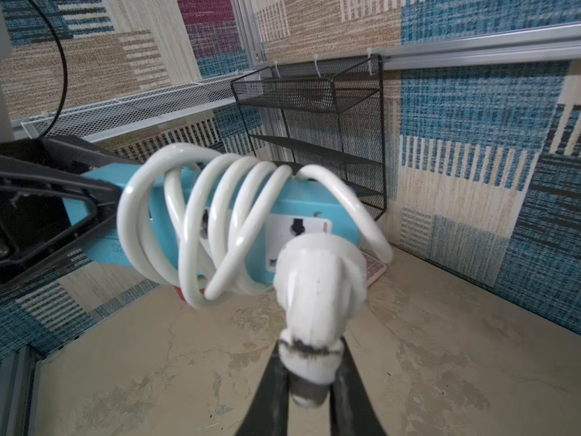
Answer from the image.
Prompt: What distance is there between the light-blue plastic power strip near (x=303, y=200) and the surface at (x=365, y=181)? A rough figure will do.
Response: 47 cm

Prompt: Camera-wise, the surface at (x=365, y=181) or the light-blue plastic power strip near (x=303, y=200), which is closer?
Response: the light-blue plastic power strip near (x=303, y=200)

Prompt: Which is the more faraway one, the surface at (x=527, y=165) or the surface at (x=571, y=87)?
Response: the surface at (x=527, y=165)

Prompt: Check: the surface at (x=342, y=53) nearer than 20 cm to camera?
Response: no

